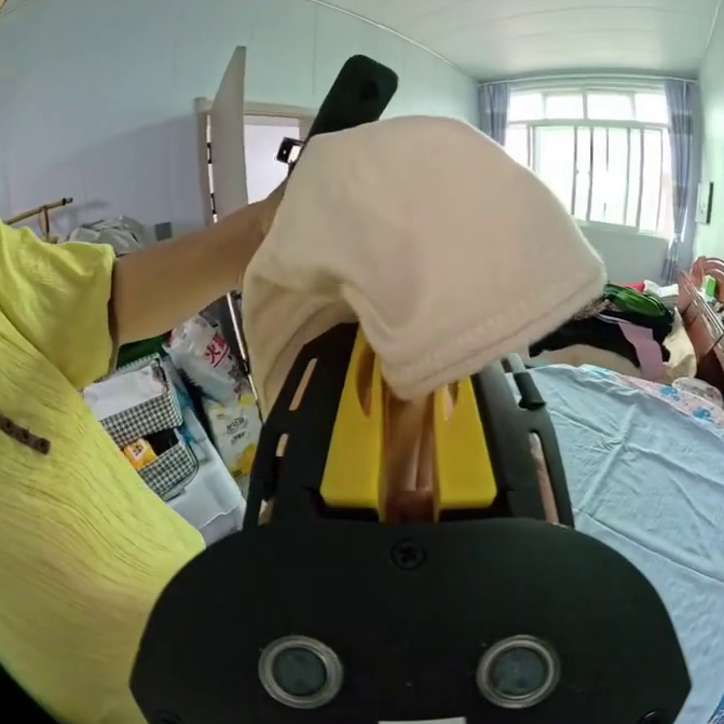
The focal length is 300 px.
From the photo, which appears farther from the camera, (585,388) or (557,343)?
(557,343)

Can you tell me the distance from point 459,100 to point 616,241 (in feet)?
9.01

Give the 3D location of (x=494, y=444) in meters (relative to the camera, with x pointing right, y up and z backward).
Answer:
(0.032, -0.021, -0.069)

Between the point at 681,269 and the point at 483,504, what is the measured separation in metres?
4.09

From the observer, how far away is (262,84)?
169.3 cm

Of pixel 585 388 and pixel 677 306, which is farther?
pixel 677 306

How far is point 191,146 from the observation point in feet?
5.50

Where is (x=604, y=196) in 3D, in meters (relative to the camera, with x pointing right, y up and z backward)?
(2.896, 1.974, -2.513)

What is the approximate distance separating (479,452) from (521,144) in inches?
183.62

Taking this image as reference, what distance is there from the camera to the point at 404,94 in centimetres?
241.3

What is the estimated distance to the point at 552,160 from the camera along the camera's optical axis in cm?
282.8

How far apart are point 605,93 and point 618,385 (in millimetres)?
3970

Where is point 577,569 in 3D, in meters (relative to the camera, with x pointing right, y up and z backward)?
(0.037, -0.040, -0.039)

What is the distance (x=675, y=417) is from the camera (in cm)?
62.9

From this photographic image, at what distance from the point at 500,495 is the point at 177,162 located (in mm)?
2553

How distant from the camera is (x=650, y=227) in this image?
2206 mm

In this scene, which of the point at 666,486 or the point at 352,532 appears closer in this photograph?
the point at 352,532

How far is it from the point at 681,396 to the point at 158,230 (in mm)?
3054

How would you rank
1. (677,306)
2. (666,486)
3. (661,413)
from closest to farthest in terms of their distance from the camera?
1. (666,486)
2. (661,413)
3. (677,306)

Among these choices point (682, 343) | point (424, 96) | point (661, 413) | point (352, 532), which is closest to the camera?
point (352, 532)

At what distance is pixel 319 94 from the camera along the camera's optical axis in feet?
6.50

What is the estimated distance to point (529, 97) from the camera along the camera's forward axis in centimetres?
264.3

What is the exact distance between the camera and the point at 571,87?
214.3cm
